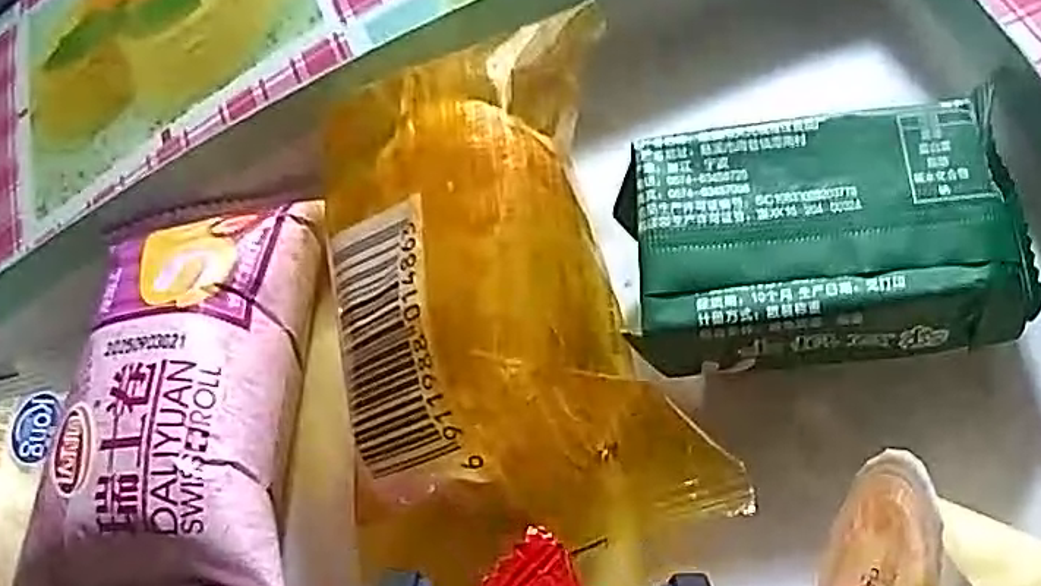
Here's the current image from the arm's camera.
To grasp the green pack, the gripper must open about 0.045 m.
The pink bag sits 0.155 m from the camera.
